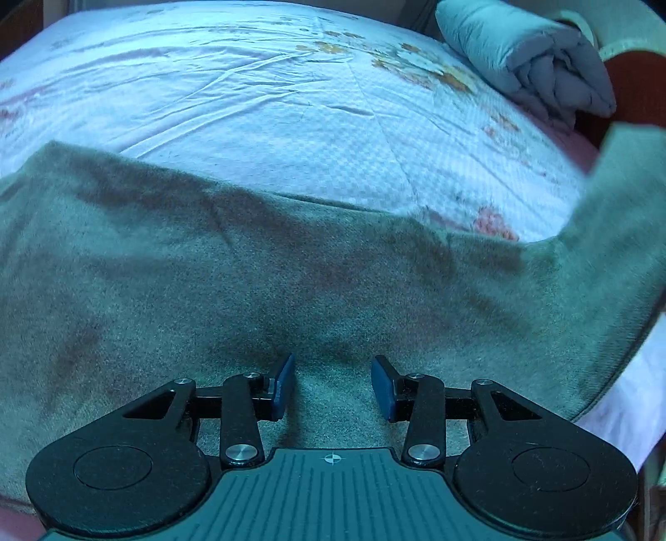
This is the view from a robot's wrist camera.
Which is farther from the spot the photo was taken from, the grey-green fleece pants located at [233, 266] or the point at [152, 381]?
The grey-green fleece pants located at [233, 266]
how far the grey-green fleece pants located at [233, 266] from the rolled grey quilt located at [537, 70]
91.6cm
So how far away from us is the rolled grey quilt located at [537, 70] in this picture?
54.1cm
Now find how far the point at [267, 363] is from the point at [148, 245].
9.3cm
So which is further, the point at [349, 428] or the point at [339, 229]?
The point at [339, 229]
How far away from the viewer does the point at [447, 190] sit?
26.8cm
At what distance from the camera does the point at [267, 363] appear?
14.3cm
